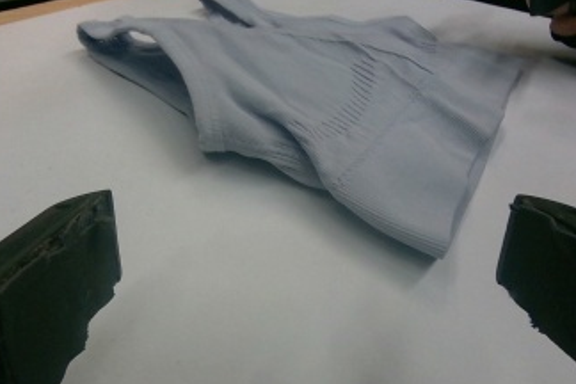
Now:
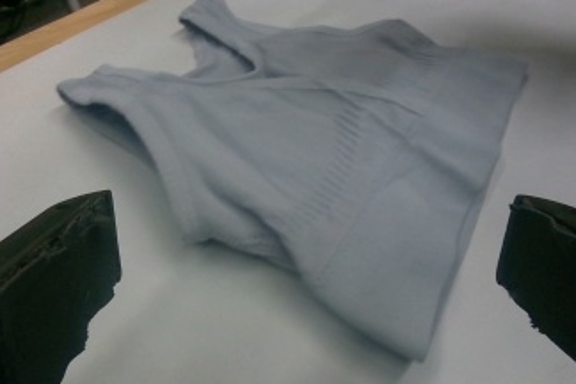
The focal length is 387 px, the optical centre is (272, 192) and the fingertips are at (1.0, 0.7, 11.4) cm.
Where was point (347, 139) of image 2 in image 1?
[363, 83]
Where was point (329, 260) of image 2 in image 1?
[350, 165]
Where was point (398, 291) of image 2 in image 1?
[417, 199]
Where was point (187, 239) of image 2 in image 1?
[207, 143]
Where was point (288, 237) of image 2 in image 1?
[310, 141]
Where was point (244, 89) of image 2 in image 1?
[268, 32]
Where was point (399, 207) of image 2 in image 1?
[413, 141]
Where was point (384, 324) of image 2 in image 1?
[406, 220]
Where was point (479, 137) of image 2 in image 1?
[484, 100]
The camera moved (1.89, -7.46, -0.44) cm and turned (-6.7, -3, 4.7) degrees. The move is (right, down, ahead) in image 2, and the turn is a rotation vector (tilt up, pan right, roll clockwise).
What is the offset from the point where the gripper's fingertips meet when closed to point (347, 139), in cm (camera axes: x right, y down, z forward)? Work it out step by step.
Match in image 1: (363, 83)
Lens distortion: small
Corrected for the turn = (363, 83) rotated by (6.7, 3, -4.7) degrees = (377, 22)
Parallax in y = 22 − 139 = -117 px
Pixels from centre = 22 − 192 = -170 px
Depth = (focal length × move down − pixels from centre × move ahead) / parallax = (387 × (-7.46) − (-170) × (-0.44)) / (-117) = (-2887.02 − 74.8) / (-117) = -2961.82 / (-117) = 25.3 cm
Right of the camera = (x − centre x) × depth / focal length = (347 − 272) × 25.3 / 387 = 4.9 cm
Down from the camera = (y − centre y) × depth / focal length = (139 − 192) × 25.3 / 387 = -3.5 cm
Offset = (right, down, depth) − fingertips = (4.9, -3.5, 25.3) − (1.0, 0.7, 11.4) = (3.9, -4.2, 13.9) cm
Between the fingers? no
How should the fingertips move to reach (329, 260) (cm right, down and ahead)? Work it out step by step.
Match in image 1: (350, 165)
Lens distortion: small
Corrected for the turn = (350, 165) rotated by (6.7, 3, -4.7) degrees = (368, 111)
Parallax in y = 111 − 260 = -149 px
Pixels from centre = 111 − 192 = -81 px
Depth = (focal length × move down − pixels from centre × move ahead) / parallax = (387 × (-7.46) − (-81) × (-0.44)) / (-149) = (-2887.02 − 35.64) / (-149) = -2922.66 / (-149) = 19.6 cm
Right of the camera = (x − centre x) × depth / focal length = (329 − 272) × 19.6 / 387 = 2.9 cm
Down from the camera = (y − centre y) × depth / focal length = (260 − 192) × 19.6 / 387 = 3.4 cm
Offset = (right, down, depth) − fingertips = (2.9, 3.4, 19.6) − (1.0, 0.7, 11.4) = (1.9, 2.7, 8.2) cm
Between the fingers? no
